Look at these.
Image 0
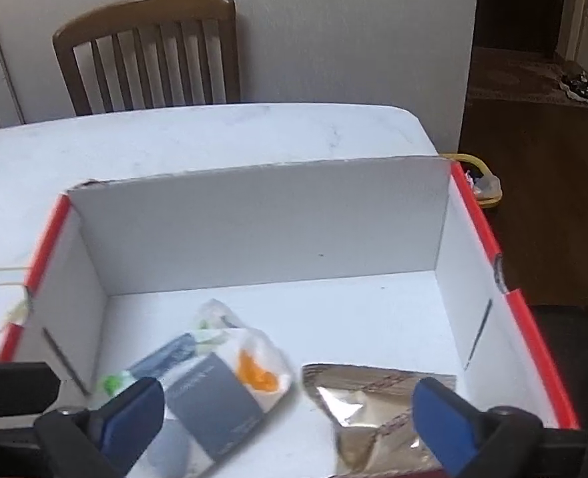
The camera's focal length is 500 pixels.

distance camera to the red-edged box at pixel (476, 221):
28.6 cm
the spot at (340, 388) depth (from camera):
26.8 cm
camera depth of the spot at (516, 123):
208.2 cm
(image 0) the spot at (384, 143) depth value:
54.6 cm
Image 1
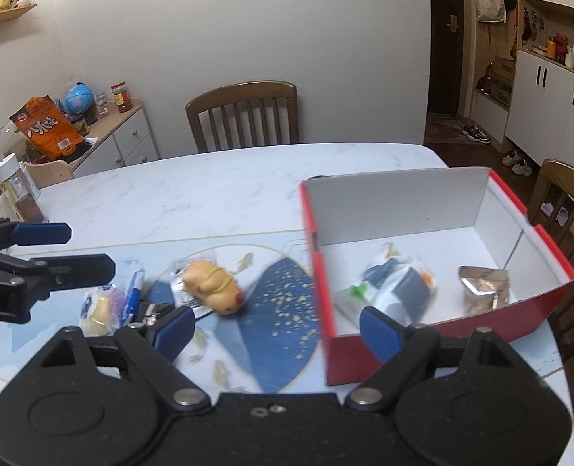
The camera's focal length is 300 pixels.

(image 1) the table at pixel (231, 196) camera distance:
53.4 cm
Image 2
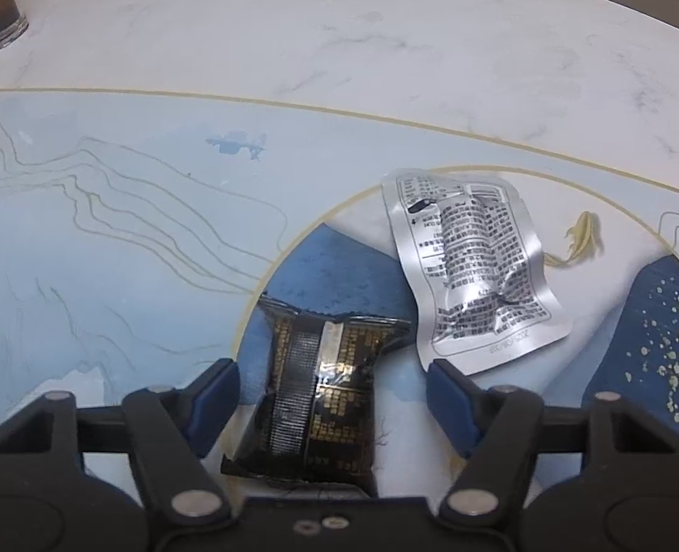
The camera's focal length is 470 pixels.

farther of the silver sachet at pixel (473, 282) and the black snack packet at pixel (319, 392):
the silver sachet
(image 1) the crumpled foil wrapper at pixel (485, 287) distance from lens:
27.5 cm
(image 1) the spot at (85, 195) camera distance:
62.3 cm
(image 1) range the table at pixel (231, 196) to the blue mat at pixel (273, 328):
28.2 cm
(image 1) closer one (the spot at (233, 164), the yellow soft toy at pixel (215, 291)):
the yellow soft toy at pixel (215, 291)
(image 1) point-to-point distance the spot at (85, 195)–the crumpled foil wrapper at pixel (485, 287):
81.7 cm
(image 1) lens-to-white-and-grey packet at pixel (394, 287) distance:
29.1 cm
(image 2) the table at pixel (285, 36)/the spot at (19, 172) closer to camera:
the spot at (19, 172)
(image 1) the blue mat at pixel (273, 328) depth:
32.9 cm
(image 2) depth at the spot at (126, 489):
14.9 cm
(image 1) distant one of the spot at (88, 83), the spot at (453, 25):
the spot at (453, 25)
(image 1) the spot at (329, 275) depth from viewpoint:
37.6 cm
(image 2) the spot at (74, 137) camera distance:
26.1 cm
